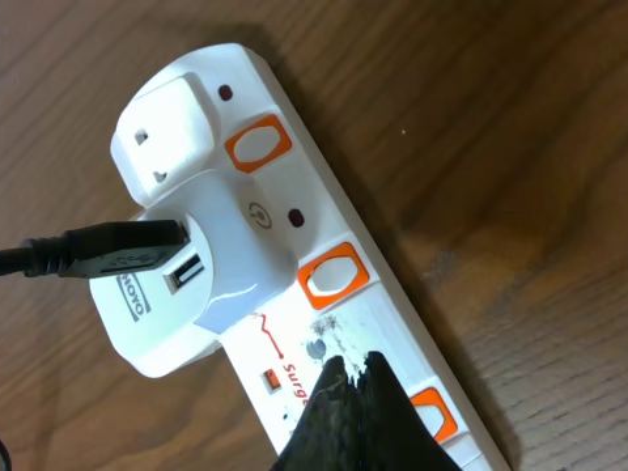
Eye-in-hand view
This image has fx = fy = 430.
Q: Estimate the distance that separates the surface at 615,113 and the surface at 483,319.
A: 3.0 in
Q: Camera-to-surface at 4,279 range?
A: 10.2 in
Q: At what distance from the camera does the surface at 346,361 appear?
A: 5.4 in
